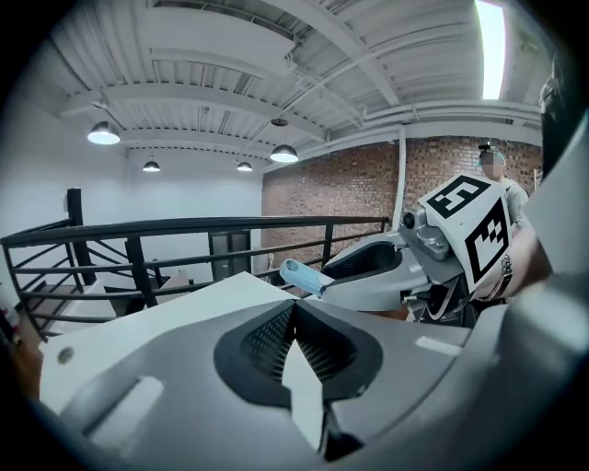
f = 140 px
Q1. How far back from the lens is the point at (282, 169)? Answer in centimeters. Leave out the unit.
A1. 468.1

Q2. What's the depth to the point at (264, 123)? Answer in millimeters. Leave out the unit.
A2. 2831

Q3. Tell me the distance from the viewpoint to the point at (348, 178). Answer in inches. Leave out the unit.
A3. 107.7

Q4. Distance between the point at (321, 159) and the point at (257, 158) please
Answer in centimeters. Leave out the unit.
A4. 349.9

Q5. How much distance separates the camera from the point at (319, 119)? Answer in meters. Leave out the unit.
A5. 2.512

